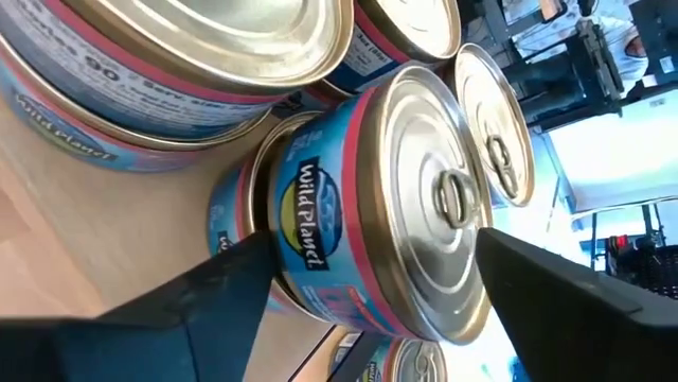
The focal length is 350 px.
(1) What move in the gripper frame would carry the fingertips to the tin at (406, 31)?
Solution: 0.016 m to the right, 0.067 m up, 0.058 m forward.
